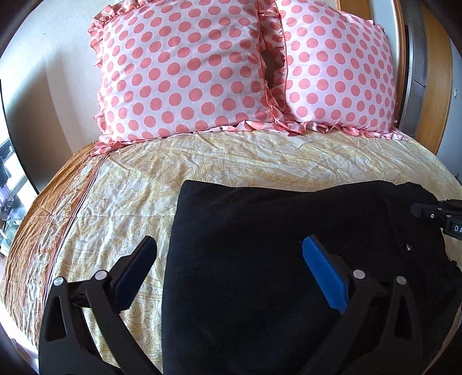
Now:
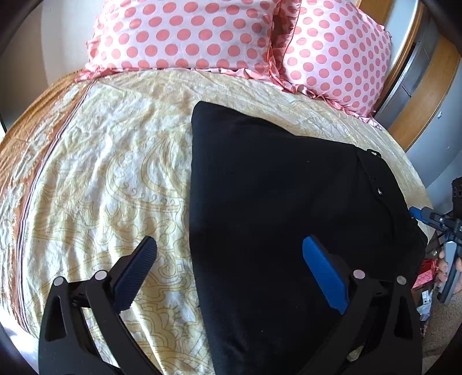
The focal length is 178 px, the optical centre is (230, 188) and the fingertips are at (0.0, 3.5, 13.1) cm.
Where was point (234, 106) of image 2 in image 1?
[230, 172]
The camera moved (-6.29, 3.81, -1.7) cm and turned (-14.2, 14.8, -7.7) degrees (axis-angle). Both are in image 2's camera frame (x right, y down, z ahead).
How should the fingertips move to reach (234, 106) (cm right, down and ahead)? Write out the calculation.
Match in image 1: (230, 172)
Lens distortion: small
With the camera's turn undone = (230, 172) rotated by (14.2, -14.8, 7.7) degrees = (187, 121)
Disparity in x = 187 − 234 = -47 px
Pixels from centre = 187 − 230 = -43 px
Depth = (focal length × move right − pixels from centre × move ahead) ÷ disparity = (178 × (-6.29) − (-43) × (-1.7)) ÷ (-47) = (-1119.62 − 73.1) ÷ (-47) = -1192.72 ÷ (-47) = 25.4 cm
Right of the camera ≈ 0.6 cm
Down from the camera ≈ -12.8 cm
From the fingertips = (right, down, depth) − fingertips = (0.6, -12.8, 25.4) − (0.0, 3.5, 13.1) = (0.6, -16.3, 12.3) cm
Between the fingers? no
